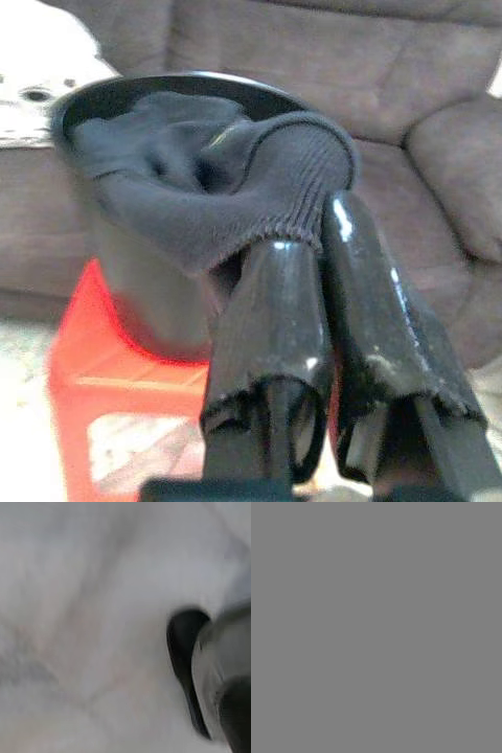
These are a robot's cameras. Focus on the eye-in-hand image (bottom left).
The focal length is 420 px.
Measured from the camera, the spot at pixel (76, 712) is 62.7 centimetres away.
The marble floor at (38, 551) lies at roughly 62.0 centimetres from the camera.
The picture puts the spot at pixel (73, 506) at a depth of 61.7 centimetres.
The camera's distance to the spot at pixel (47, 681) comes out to 62.5 centimetres.
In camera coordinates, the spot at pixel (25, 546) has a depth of 61.9 centimetres.
